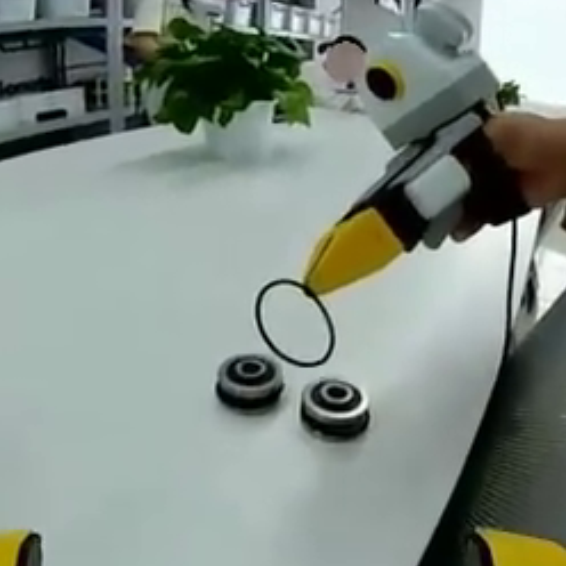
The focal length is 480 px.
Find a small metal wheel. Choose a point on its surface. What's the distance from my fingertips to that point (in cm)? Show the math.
Where the fingertips would meet: pixel (289, 545), depth ≈ 11.6 cm
Small metal wheel: pixel (249, 379), depth ≈ 30.2 cm
Ahead = object depth − fingertip depth = 30.2 − 11.6 = 18.6 cm
Right of the fingertips ≈ -2.0 cm
Down from the fingertips ≈ -2.0 cm
Distance = √(ahead² + right² + down²) = √(18.6² + (-2.0)² + (-2.0)²) = 18.8 cm
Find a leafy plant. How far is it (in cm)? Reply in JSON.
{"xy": [208, 71], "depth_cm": 83.3}
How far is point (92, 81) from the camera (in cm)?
268.0
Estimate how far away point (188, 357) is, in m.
0.353
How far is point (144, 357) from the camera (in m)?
0.351
